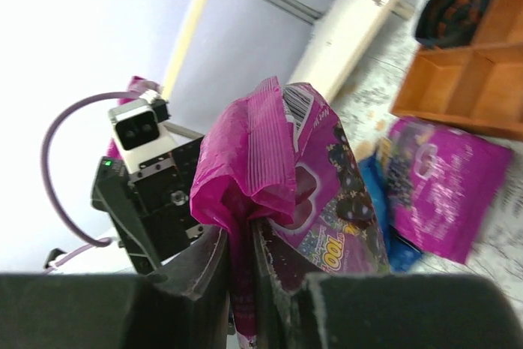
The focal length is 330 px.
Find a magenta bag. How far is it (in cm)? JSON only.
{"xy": [446, 165], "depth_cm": 33.7}
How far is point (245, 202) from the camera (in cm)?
12.3
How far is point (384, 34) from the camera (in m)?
0.612
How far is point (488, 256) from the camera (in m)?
0.339
